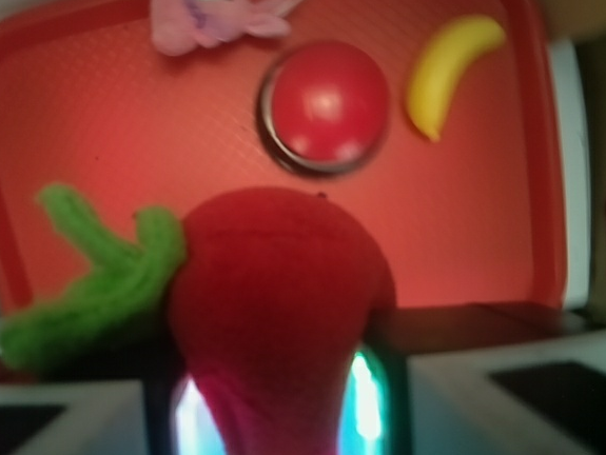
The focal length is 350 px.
How far is point (8,156) from me, looking through this camera? Answer: 20.5 centimeters.
Work out how far point (33,213) is from point (235,32). Answer: 17.6 centimeters.
Hey, which is nearer the camera, the red button seen at (325,102) or point (578,77)? Answer: The red button seen at (325,102).
Need depth of point (235,32) from the camera. Answer: 19.9 centimeters.
How far from the camera would you say point (183,10) is? Answer: 18.2 centimeters.
